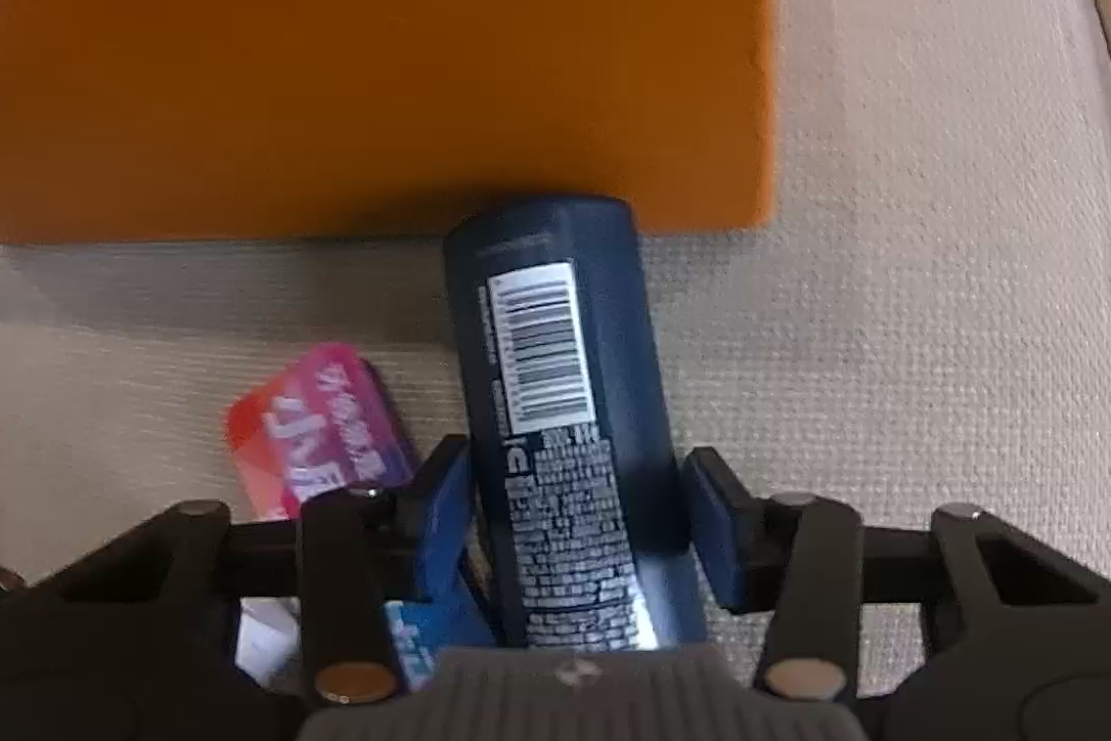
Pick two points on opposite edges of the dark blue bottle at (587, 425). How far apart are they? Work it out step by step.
Real span ≈ 3.4 cm
Edge pixels: (473, 446), (665, 412)
Span in pixels = √((665 - 473)² + (446 - 412)²) = 195 px
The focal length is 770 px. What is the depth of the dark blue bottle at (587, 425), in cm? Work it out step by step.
Depth = focal length · real span / span in pixels = 770 · 3.4 / 195 = 13.4 cm
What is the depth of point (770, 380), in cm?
16.7
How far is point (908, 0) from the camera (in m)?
0.203
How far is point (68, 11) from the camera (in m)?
0.116
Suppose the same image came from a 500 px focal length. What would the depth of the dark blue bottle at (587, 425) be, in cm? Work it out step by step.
Depth = focal length · real span / span in pixels = 500 · 3.4 / 195 = 8.7 cm
